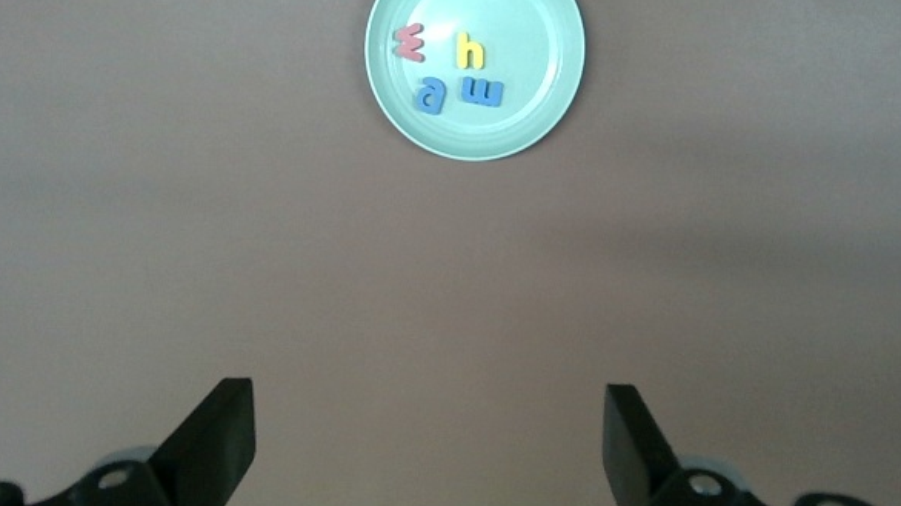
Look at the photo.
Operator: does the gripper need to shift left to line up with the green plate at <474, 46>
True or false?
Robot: false
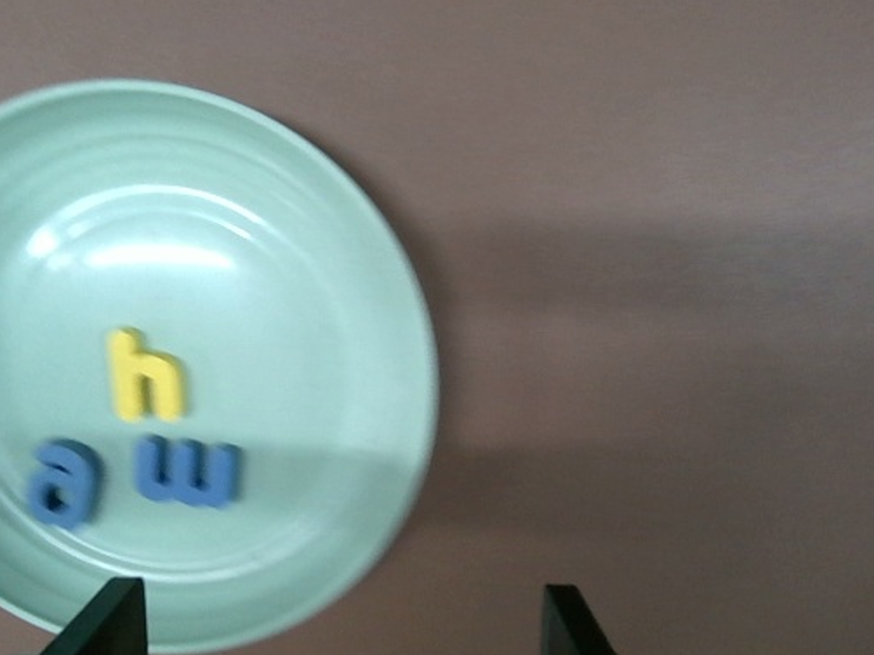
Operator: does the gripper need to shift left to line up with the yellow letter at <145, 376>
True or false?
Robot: true
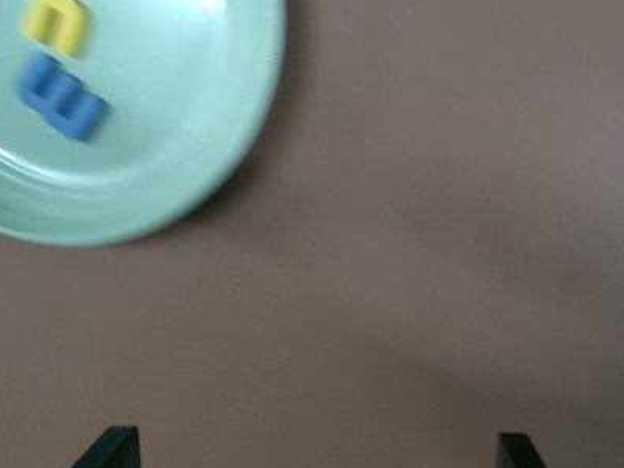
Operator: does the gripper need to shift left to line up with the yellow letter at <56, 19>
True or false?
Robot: true
